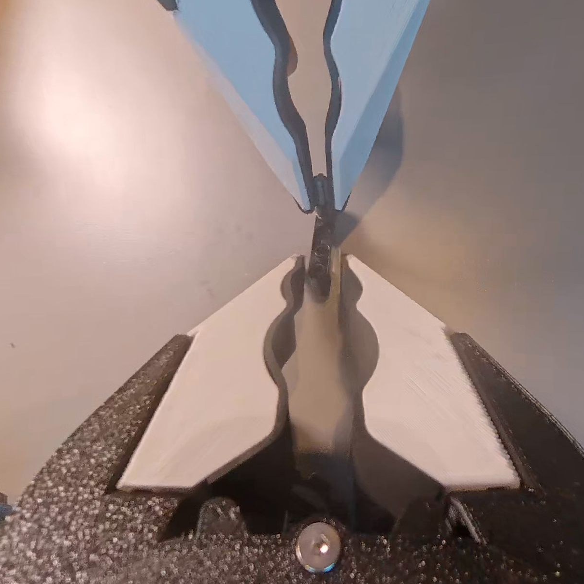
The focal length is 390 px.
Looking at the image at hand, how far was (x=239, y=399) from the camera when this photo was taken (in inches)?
3.14

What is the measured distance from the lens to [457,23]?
0.167 m

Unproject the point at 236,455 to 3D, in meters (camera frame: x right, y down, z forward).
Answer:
(-0.009, 0.028, 0.068)

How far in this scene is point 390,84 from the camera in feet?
0.348

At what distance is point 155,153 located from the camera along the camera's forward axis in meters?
0.183

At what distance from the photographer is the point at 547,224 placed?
0.141 meters

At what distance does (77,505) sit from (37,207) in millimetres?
165

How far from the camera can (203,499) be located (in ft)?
0.209

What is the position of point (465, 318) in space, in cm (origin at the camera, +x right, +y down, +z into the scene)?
(6.6, 1.0, 14.1)

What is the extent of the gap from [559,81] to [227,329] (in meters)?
0.168

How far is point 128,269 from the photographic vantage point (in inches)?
6.83

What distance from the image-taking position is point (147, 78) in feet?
0.635

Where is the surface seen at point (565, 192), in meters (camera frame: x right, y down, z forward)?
(0.107, -0.039, 0.142)

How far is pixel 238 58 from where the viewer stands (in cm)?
10.4

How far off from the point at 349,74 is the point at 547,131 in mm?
100
